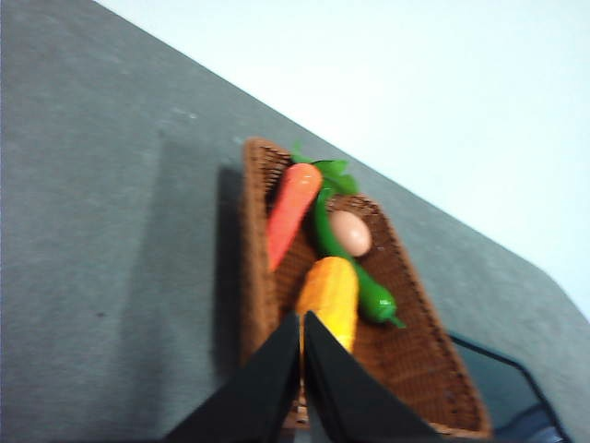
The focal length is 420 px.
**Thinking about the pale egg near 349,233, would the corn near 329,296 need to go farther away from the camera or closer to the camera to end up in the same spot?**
farther

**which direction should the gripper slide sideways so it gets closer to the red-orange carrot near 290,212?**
left

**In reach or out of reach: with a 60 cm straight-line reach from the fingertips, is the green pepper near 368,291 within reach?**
yes

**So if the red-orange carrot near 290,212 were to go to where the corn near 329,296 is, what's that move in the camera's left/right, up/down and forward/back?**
3.1 cm to the right; 6.4 cm down; 7.6 cm back

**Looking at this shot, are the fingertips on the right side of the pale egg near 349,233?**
no

